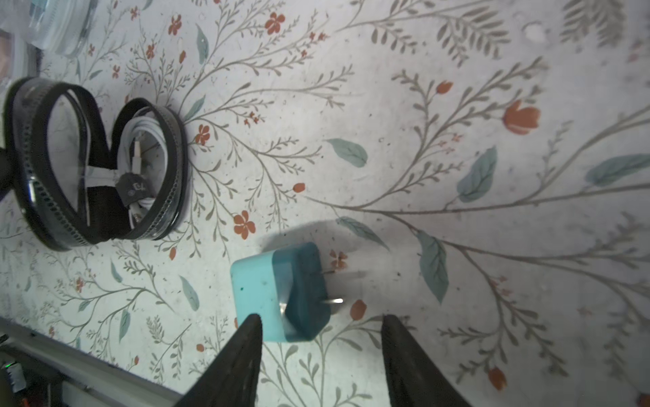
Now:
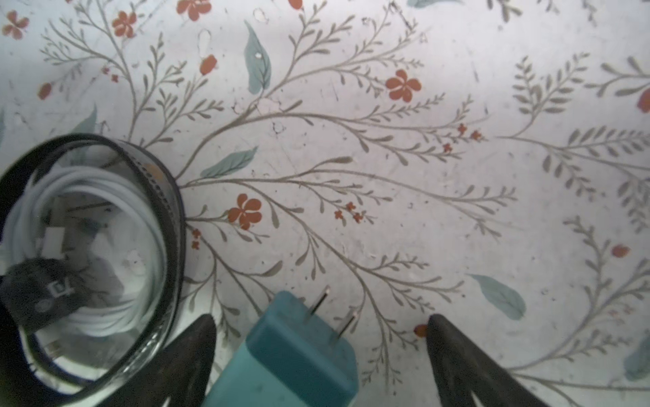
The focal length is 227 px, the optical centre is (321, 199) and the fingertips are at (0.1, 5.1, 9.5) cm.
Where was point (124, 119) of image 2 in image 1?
[153, 100]
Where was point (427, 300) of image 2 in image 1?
[299, 165]
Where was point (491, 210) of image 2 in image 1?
[336, 87]
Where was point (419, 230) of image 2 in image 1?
[291, 117]
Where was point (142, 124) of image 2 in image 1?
[159, 101]
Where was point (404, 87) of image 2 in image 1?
[275, 23]
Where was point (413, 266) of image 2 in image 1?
[289, 143]
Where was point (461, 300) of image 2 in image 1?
[321, 160]
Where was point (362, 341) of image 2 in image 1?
[264, 201]
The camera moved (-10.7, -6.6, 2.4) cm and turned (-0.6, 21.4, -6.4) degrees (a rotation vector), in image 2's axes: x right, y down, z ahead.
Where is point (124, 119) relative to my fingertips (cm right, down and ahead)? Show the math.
In image 1: (153, 100)
Lens distortion: small
With the camera's turn undone = (153, 100) rotated by (0.6, -21.4, 6.4) degrees = (-20, 14)
Shift in x = -20 - 124 = -144 px
Pixels from centre = -20 - 321 = -341 px
Depth = (focal length * move right - pixels from centre * move ahead) / shift = (227 * (-10.7) - (-341) * 2.4) / (-144) = (-2428.9 - (-818.4)) / (-144) = -1610.5 / (-144) = 11.2 cm
Right of the camera: about -9.8 cm
Down from the camera: about -3.7 cm
Offset = (right, down, depth) - fingertips = (-9.8, -3.7, 11.2) - (0.1, 5.1, 9.5) = (-9.9, -8.8, 1.7) cm
Between the fingers? no
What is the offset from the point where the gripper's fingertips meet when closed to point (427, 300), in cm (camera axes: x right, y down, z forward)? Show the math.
In image 1: (299, 165)
Lens distortion: small
With the camera's turn undone = (299, 165) rotated by (0.6, -21.4, 6.4) degrees = (211, 151)
Shift in x = 211 - 427 = -216 px
Pixels from centre = 211 - 321 = -110 px
Depth = (focal length * move right - pixels from centre * move ahead) / shift = (227 * (-10.7) - (-110) * 2.4) / (-216) = (-2428.9 - (-264)) / (-216) = -2164.9 / (-216) = 10.0 cm
Right of the camera: about 4.6 cm
Down from the camera: about 4.1 cm
Offset = (right, down, depth) - fingertips = (4.6, 4.1, 10.0) - (0.1, 5.1, 9.5) = (4.5, -1.0, 0.5) cm
Between the fingers? maybe
